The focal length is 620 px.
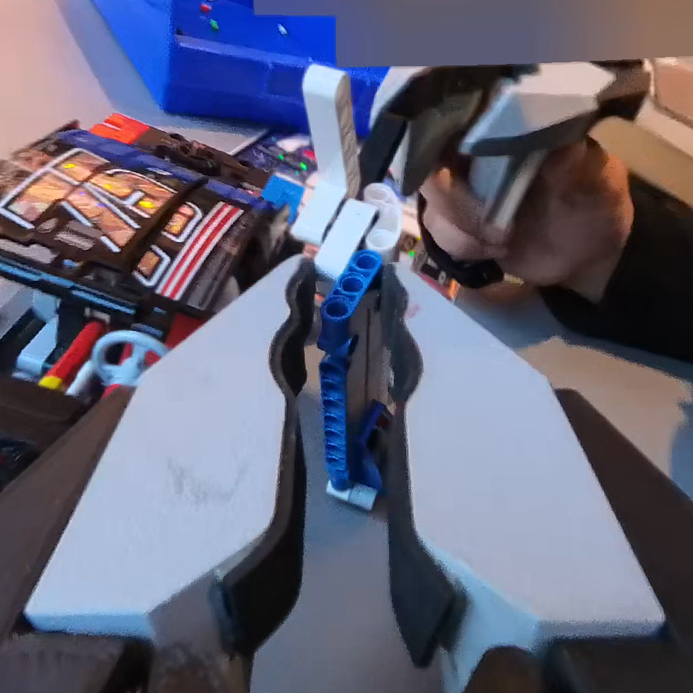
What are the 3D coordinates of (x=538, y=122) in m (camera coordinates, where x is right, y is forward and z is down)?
(0.062, 0.194, -0.072)

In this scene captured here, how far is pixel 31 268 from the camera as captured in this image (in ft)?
0.496

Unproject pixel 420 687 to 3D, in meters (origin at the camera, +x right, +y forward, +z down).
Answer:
(0.021, 0.179, 0.096)

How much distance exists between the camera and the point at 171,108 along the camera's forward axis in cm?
38.7

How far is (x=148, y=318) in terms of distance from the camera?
160 millimetres

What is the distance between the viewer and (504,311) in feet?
1.157

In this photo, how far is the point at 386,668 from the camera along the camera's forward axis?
180 mm

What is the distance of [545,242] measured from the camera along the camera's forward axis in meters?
0.304

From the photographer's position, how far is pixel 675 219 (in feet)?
1.108

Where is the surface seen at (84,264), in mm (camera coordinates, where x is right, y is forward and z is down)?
(-66, 157, -21)

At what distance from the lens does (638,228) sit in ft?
1.083

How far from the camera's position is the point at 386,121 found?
185 mm
